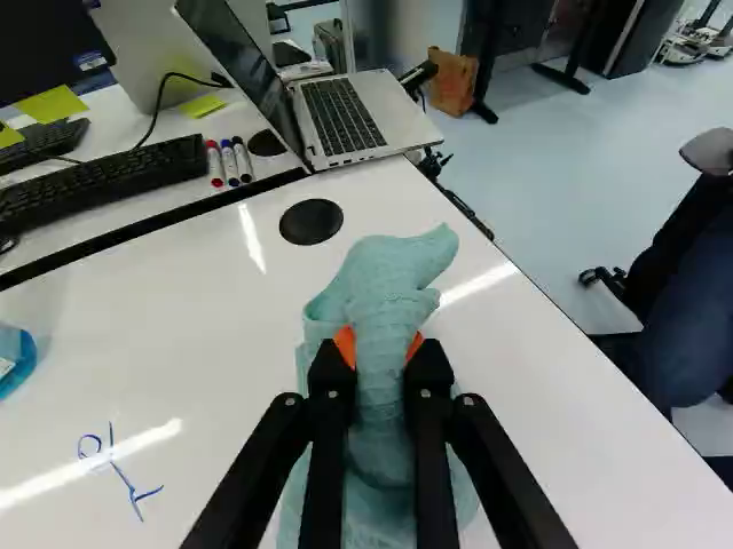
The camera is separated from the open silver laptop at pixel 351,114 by 49.8 centimetres.
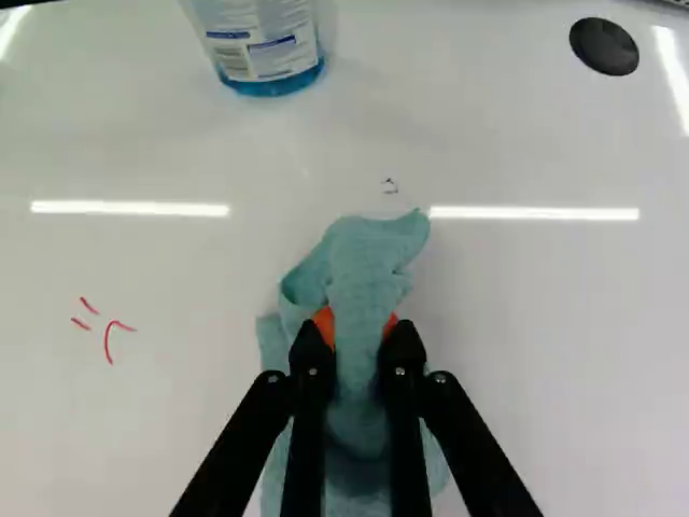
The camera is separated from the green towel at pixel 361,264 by 14.4 centimetres.
